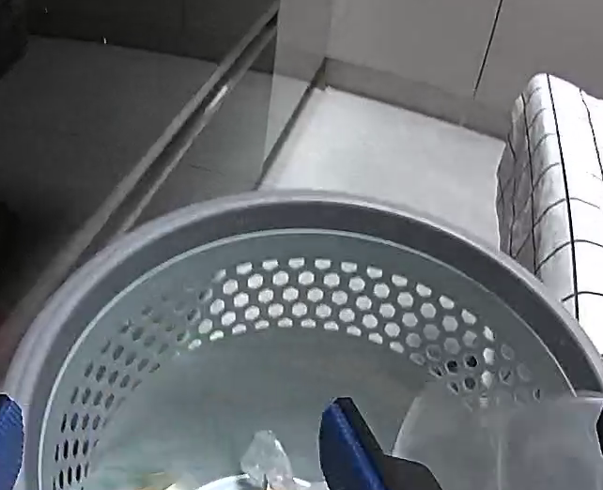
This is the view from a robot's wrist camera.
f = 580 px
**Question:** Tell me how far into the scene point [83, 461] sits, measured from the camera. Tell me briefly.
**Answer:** The depth is 0.247 m.

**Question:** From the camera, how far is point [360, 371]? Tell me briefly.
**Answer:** Roughly 0.355 m.

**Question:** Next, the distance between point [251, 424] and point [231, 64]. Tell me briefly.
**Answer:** 0.366 m or so.

